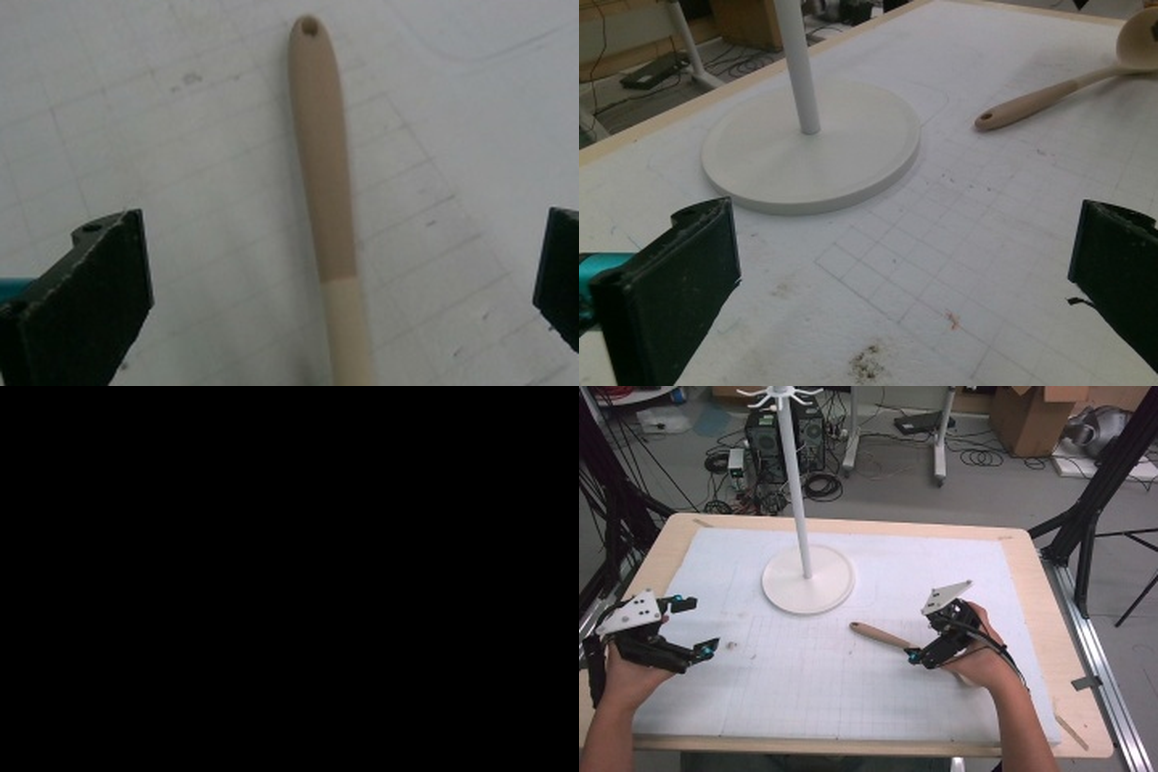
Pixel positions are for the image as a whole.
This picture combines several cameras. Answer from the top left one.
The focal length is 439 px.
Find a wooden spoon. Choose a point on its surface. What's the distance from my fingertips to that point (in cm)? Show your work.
Where the fingertips would meet: at (330, 236), depth ≈ 11.2 cm
Wooden spoon: at (326, 202), depth ≈ 17.8 cm
Ahead = object depth - fingertip depth = 17.8 - 11.2 = 6.6 cm
Right of the fingertips ≈ 0.4 cm
Down from the fingertips ≈ -1.0 cm
Total distance = √(ahead² + right² + down²) = √(6.6² + 0.4² + (-1.0)²) = 6.7 cm
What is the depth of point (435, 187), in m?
0.192
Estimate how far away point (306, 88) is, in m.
0.196
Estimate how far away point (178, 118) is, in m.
0.199
